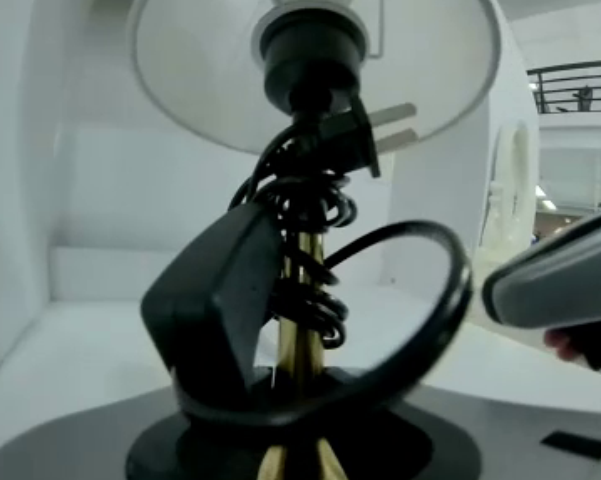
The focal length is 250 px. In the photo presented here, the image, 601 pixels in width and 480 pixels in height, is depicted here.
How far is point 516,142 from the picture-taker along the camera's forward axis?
98.0 cm

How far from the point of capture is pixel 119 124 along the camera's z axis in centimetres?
30.6

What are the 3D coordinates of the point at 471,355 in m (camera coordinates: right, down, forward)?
(0.241, 0.162, 0.299)

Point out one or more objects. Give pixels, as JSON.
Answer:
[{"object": "black adapter", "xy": [211, 295]}, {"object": "black cord", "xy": [303, 196]}]

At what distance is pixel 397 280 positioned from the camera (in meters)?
0.562

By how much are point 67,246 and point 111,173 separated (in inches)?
5.02

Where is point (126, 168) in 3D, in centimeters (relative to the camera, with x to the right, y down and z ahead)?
(-25.8, -10.8, 32.4)

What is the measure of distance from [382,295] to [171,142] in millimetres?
485

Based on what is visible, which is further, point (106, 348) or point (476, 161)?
point (476, 161)

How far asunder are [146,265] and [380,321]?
374 millimetres

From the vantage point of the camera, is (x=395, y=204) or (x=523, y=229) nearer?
(x=395, y=204)

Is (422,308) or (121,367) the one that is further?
(422,308)

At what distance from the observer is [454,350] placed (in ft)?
1.026

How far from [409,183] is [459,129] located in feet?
0.515

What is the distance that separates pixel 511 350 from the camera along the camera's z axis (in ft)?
1.029

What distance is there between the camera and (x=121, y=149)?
0.315 m

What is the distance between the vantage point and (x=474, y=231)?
0.417 meters

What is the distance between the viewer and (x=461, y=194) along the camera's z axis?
0.439 m
